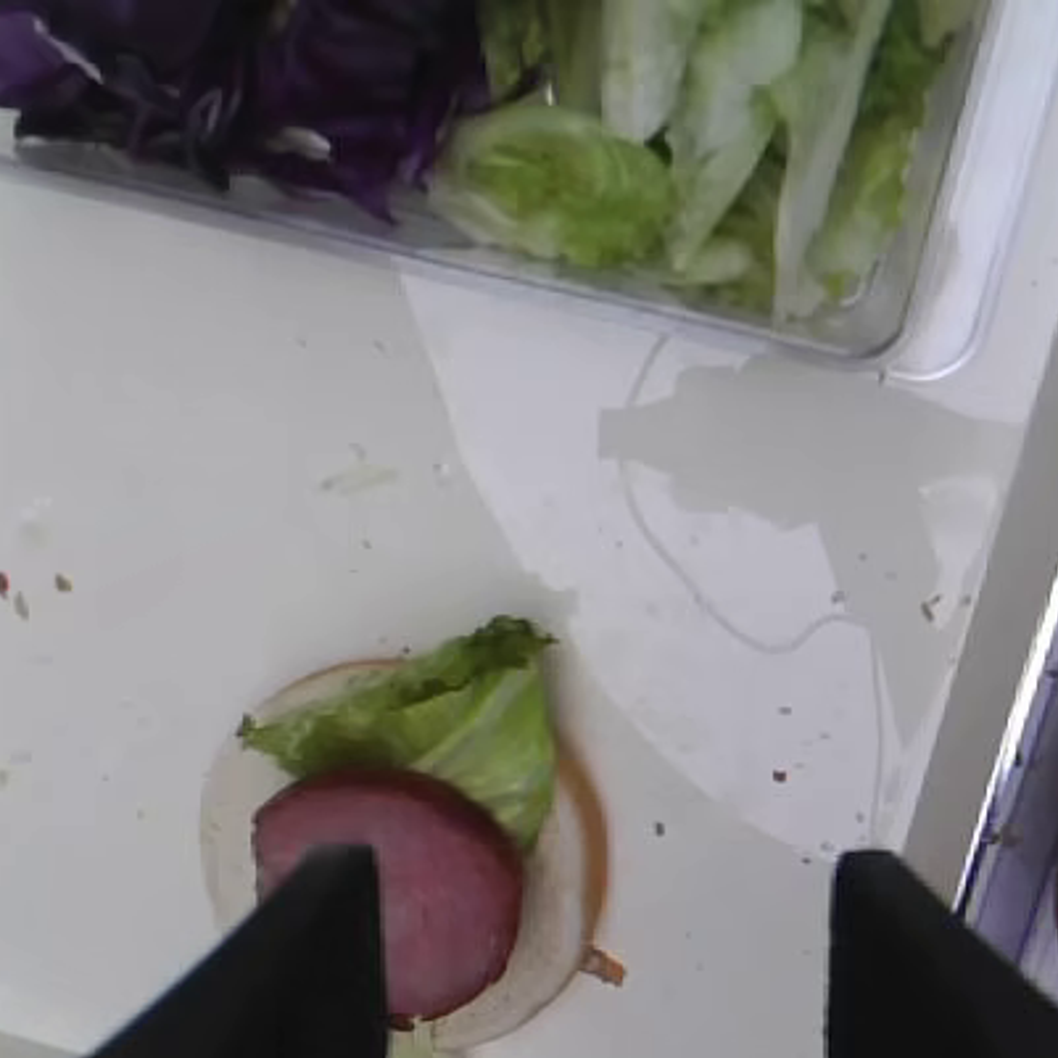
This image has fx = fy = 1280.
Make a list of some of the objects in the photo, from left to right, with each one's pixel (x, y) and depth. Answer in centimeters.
- pink ham slice: [449, 877]; 26.7 cm
- green lettuce leaf: [470, 713]; 26.0 cm
- green lettuce leaf: [536, 178]; 23.4 cm
- round bread slice: [565, 871]; 28.3 cm
- green lettuce leaf: [724, 122]; 22.3 cm
- green lettuce leaf: [819, 98]; 21.8 cm
- green lettuce leaf: [866, 207]; 22.8 cm

